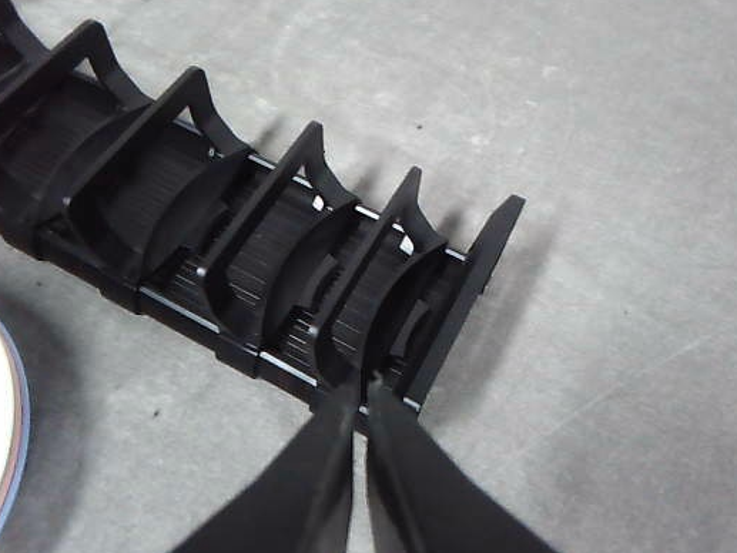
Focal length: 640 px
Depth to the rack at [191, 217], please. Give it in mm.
354 millimeters
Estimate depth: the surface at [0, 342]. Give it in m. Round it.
0.31 meters
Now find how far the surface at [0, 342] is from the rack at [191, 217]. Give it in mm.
111 millimeters
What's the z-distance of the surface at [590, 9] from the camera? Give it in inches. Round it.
19 inches
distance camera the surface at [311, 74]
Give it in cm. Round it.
44 centimeters
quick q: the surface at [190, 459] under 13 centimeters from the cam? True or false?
false
